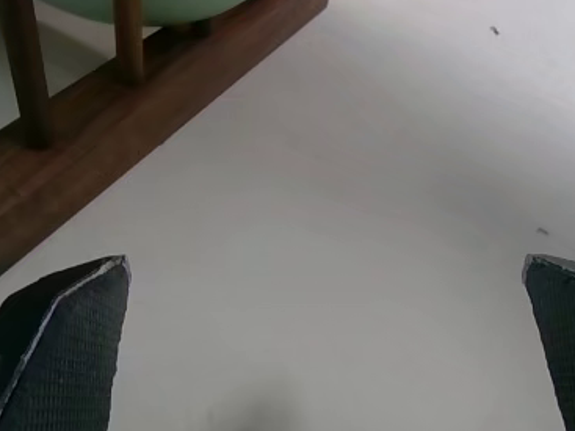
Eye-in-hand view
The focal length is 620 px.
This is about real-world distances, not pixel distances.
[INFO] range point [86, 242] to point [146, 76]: 63 millimeters
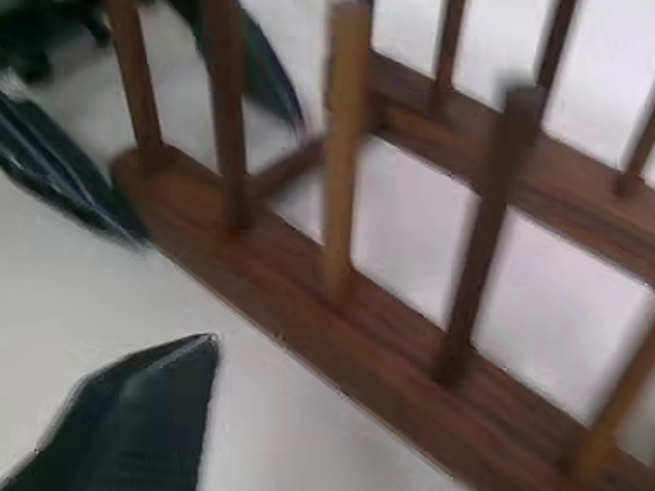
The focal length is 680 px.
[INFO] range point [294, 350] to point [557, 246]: 95 millimeters
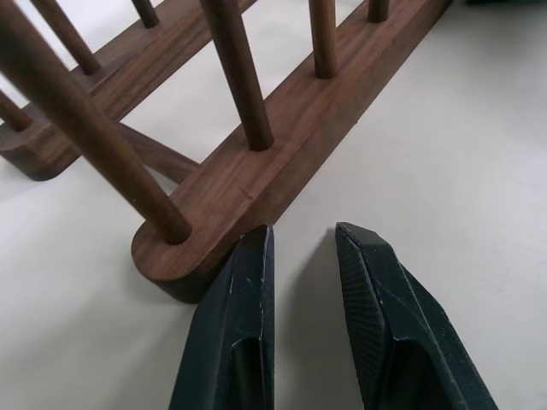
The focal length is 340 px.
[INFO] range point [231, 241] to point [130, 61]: 122 millimeters
